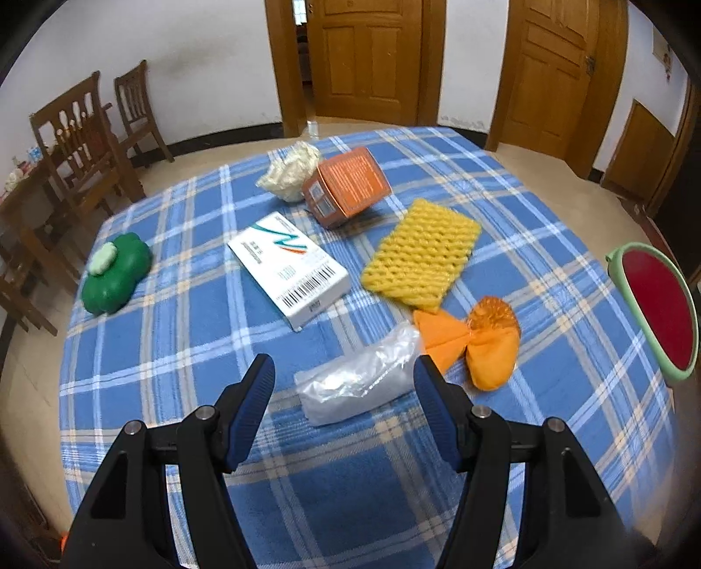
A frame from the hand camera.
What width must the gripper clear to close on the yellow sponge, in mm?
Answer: approximately 56 mm
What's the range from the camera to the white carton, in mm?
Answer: approximately 170 mm
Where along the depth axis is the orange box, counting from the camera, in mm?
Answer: approximately 184 mm
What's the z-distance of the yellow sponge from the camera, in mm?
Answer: approximately 176 mm
